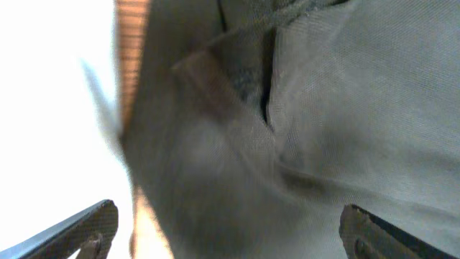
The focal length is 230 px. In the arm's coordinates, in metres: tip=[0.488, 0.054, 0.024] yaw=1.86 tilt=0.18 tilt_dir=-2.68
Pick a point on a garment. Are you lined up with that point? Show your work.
Garment: pixel (251, 167)
Going straight down, the gripper lands at: (230, 179)
Offset right in the picture ≈ 0.010 m
Offset up in the picture ≈ 0.006 m
Picture right, in the arm's axes = (cos(yaw), sin(yaw)) = (cos(1.86), sin(1.86)) = (-0.285, 0.958)
Picture up, in the arm's axes = (-sin(yaw), cos(yaw)) = (-0.958, -0.285)
Move = offset right * picture right + offset up * picture up = 0.010 * (-0.285, 0.958) + 0.006 * (-0.958, -0.285) = (-0.009, 0.008) m
Target = tip + move = (0.488, 0.054) + (-0.009, 0.008) = (0.479, 0.062) m
Distance to move = sqrt((-0.009)^2 + 0.008^2) = 0.012 m
Lined up (within 0.02 m)? 0.012 < 0.02, so yes
